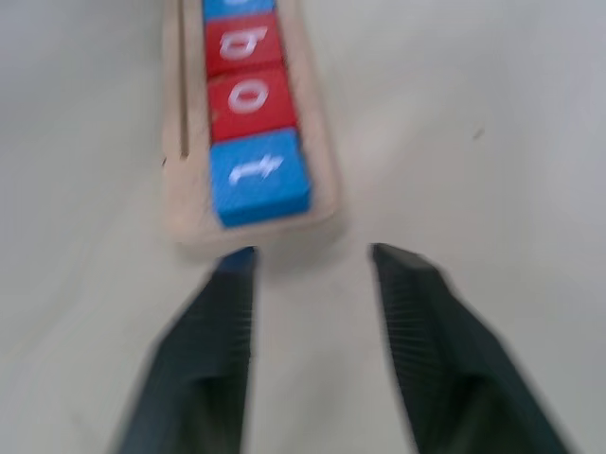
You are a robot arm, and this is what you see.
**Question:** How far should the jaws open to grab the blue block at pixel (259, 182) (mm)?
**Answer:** 32 mm

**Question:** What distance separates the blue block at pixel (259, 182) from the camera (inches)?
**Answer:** 5.0 in

